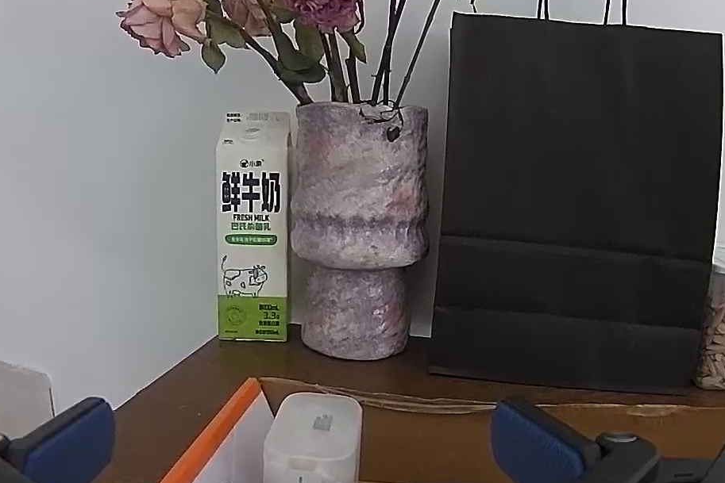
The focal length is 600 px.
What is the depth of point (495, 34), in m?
0.484
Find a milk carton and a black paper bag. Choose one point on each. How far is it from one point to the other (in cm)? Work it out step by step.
Milk carton: pixel (253, 149), depth ≈ 58.0 cm
Black paper bag: pixel (584, 135), depth ≈ 46.9 cm
Gap across the image ≈ 29.4 cm
Depth gap = 58.0 - 46.9 = 11.1 cm
Distance = √(gap across the image² + depth gap²) = √(29.4² + 11.1²) = 31.4 cm
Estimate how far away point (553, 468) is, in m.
0.105
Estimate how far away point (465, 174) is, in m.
0.505
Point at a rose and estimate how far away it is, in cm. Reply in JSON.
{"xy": [160, 17], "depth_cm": 44.1}
